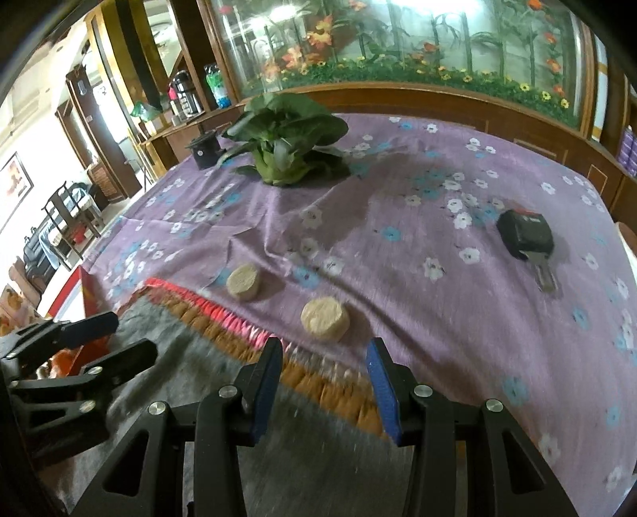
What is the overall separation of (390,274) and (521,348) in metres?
0.114

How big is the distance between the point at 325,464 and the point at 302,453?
0.047 feet

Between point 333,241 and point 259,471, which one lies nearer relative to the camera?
point 259,471

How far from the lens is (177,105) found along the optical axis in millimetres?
1154

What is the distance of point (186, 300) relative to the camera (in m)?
0.187

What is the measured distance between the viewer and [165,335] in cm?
17.0

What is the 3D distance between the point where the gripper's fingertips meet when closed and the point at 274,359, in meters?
0.036

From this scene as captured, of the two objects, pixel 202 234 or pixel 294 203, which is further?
pixel 202 234

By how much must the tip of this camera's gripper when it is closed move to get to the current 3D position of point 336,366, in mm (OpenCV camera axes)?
(8, 13, 9)

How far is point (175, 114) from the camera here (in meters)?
1.167

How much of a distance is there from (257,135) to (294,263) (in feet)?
0.564

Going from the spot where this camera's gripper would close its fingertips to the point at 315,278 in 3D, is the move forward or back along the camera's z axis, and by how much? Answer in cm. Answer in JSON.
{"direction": "forward", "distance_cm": 4.8}

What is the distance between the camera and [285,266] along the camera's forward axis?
0.185m

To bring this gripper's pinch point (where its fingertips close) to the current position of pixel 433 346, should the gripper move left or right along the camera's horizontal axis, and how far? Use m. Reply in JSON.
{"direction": "right", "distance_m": 0.068}

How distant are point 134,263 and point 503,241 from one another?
422 mm

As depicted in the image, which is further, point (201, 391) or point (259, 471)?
point (201, 391)

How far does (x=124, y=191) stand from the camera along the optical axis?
256.4cm

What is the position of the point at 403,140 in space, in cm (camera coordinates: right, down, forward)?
(12.5, -21.8, 31.5)

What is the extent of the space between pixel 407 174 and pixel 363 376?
233mm

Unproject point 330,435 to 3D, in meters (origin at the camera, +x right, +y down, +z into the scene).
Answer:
(0.005, 0.083, 0.115)

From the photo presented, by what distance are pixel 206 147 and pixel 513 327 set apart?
19.92 inches

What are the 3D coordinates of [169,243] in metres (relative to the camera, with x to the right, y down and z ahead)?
(-0.189, -0.049, 0.262)

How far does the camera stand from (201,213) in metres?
0.288

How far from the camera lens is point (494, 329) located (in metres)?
0.135

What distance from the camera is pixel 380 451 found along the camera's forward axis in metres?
0.105

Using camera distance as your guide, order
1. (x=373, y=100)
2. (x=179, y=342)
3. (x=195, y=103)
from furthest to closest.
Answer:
(x=195, y=103) → (x=373, y=100) → (x=179, y=342)

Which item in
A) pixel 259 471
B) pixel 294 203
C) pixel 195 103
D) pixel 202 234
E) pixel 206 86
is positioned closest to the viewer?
pixel 259 471
